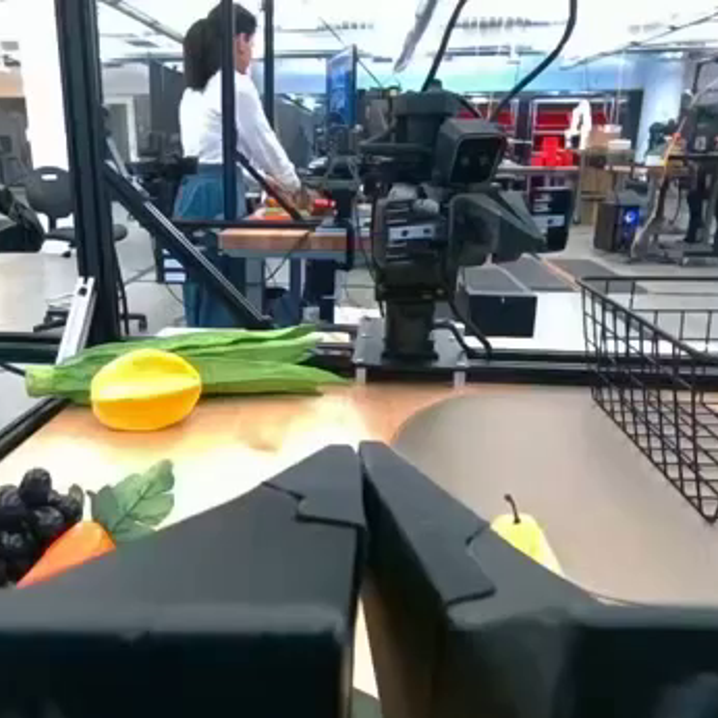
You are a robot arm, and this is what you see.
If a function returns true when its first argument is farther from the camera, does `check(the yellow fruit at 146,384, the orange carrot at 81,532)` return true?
yes

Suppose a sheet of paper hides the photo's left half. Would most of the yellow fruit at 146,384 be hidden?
yes

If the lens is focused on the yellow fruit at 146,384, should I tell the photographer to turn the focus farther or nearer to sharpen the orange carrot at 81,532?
nearer

